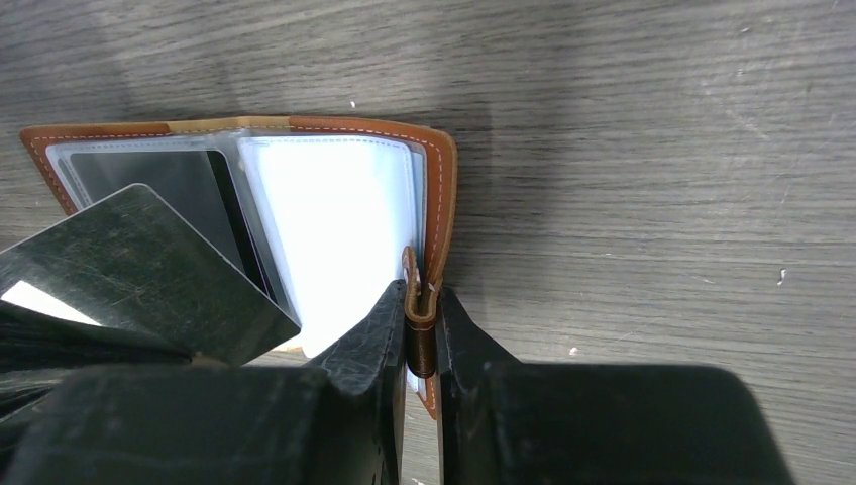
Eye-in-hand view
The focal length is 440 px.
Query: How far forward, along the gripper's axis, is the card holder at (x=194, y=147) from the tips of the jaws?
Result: 3.0 cm.
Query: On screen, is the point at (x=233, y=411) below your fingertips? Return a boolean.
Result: True.
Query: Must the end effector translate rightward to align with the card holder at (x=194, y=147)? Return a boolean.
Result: False
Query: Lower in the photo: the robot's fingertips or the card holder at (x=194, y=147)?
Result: The robot's fingertips.
